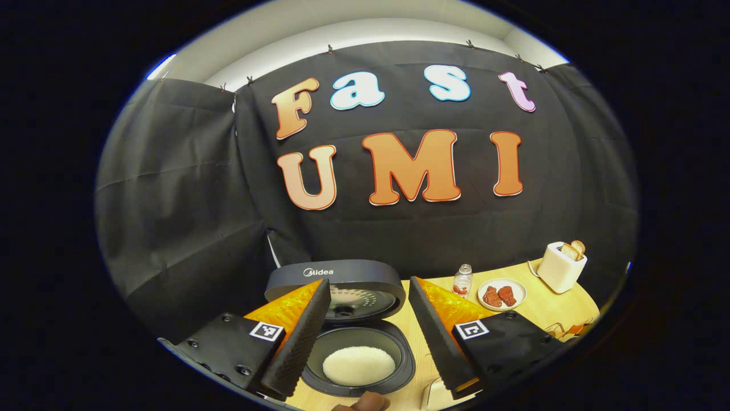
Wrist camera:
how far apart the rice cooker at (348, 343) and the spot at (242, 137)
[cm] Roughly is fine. 117 centimetres
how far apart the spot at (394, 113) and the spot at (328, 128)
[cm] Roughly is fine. 29 centimetres
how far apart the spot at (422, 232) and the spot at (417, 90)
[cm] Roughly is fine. 67 centimetres
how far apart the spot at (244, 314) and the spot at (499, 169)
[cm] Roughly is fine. 140 centimetres
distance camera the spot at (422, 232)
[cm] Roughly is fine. 71 centimetres
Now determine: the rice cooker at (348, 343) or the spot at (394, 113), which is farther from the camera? The spot at (394, 113)
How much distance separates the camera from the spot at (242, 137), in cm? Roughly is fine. 80 centimetres
